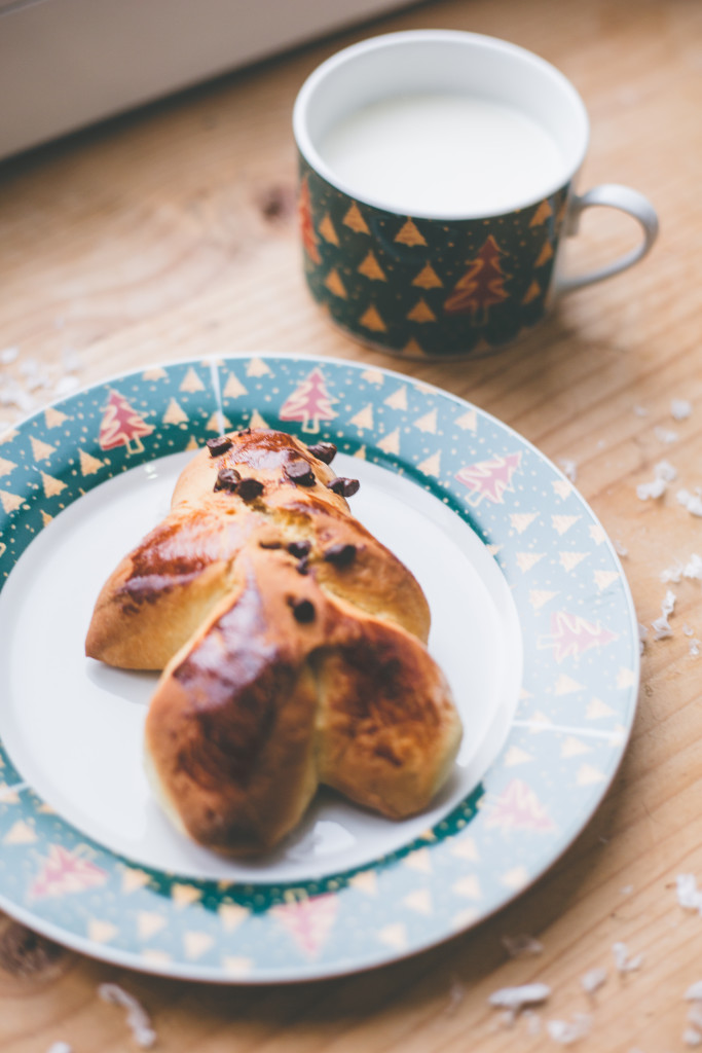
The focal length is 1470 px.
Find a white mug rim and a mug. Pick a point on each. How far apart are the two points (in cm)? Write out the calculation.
White mug rim: pixel (414, 38), depth: about 44.3 cm
Mug: pixel (444, 190), depth: about 42.8 cm
Gap across the image: about 5.0 cm
Depth gap = 44.3 - 42.8 = 1.5 cm
Total distance = sqrt(gap across the image^2 + depth gap^2) = sqrt(5.0^2 + 1.5^2) = 5.2 cm
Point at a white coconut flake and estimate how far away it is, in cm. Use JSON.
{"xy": [132, 1013], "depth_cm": 33.3}
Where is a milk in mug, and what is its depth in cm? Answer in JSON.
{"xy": [443, 156], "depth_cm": 43.7}
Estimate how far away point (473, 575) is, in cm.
38.6
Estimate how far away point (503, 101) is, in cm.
44.8
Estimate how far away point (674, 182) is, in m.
0.496
